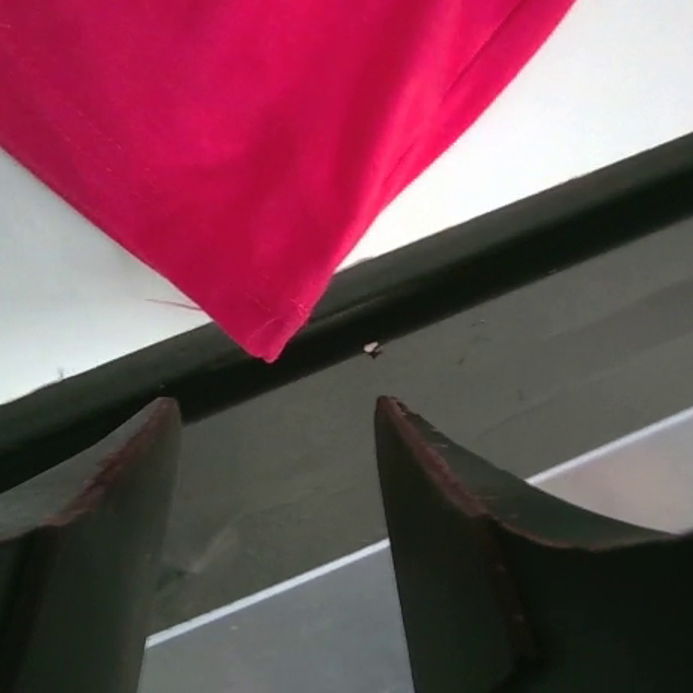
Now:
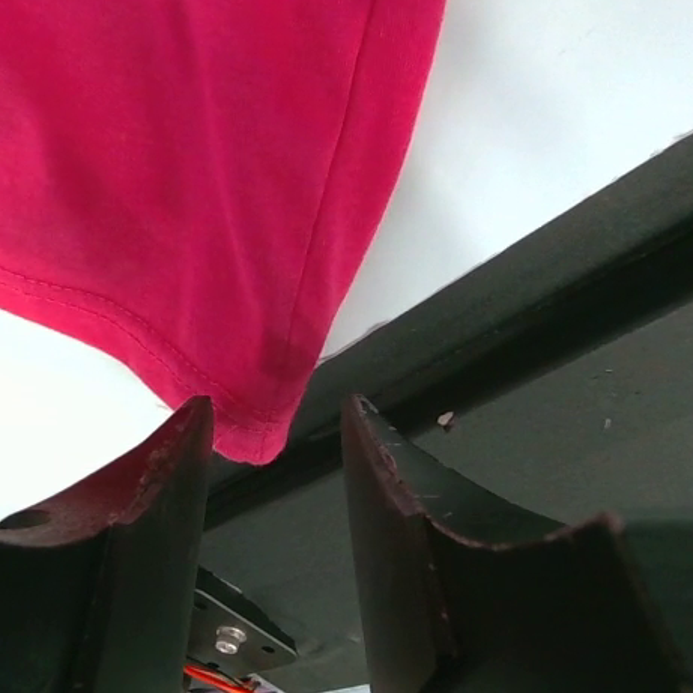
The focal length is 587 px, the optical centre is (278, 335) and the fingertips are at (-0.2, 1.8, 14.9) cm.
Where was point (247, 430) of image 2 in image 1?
[280, 325]
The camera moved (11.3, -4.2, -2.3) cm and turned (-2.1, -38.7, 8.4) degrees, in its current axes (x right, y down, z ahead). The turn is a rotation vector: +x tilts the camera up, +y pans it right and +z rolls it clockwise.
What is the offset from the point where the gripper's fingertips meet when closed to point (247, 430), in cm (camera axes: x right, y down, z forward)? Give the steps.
Match in image 1: (280, 325)
Lens distortion: small
Corrected for the turn = (280, 325) rotated by (2.1, 38.7, -8.4) degrees = (746, 261)
Parallax in x = 746 − 247 = 499 px
Pixels from centre = 746 − 278 = 468 px
Depth = (focal length × move right − pixels from centre × move ahead) ÷ parallax = (587 × 11.3 − 468 × (-2.3)) ÷ 499 = (6633.1 − (-1076.4)) ÷ 499 = 7709.5 ÷ 499 = 15.4 cm
Right of the camera = (x − centre x) × depth ÷ focal length = (247 − 278) × 15.4 ÷ 587 = -0.8 cm
Down from the camera = (y − centre y) × depth ÷ focal length = (430 − 335) × 15.4 ÷ 587 = 2.5 cm
From the fingertips = (right, down, depth) − fingertips = (-0.8, 2.5, 15.4) − (-0.2, 1.8, 14.9) = (-0.6, 0.7, 0.5) cm
Would the fingertips close on that exact spot? yes
